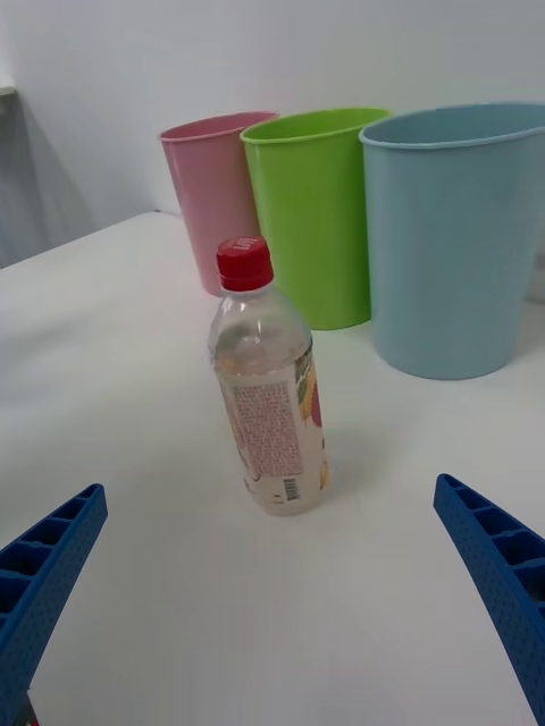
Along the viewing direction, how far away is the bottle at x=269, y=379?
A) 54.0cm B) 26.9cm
B
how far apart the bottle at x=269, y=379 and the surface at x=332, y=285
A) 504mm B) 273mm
B
